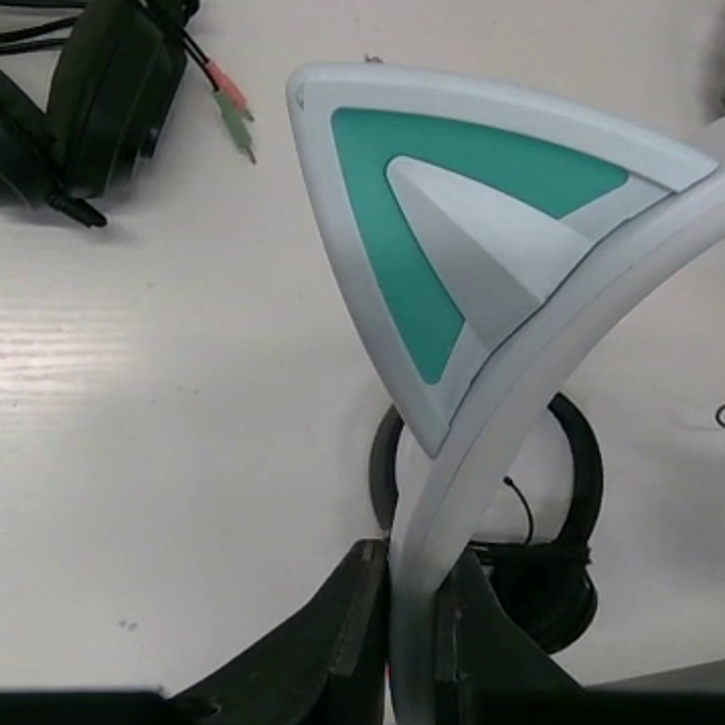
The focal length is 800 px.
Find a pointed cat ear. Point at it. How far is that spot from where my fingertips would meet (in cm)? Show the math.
Where the fingertips would meet: at (415, 560), depth: about 14.9 cm
Pointed cat ear: at (462, 191), depth: about 10.4 cm
Forward = object depth - fingertip depth = 10.4 - 14.9 = -4.5 cm
Right of the fingertips: about 0.8 cm
Down from the fingertips: about -5.3 cm
Total distance = sqrt(forward^2 + right^2 + down^2) = sqrt((-4.5)^2 + 0.8^2 + (-5.3)^2) = 7.0 cm
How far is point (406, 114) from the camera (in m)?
0.101
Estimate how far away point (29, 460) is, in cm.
39.5
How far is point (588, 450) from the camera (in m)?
0.505
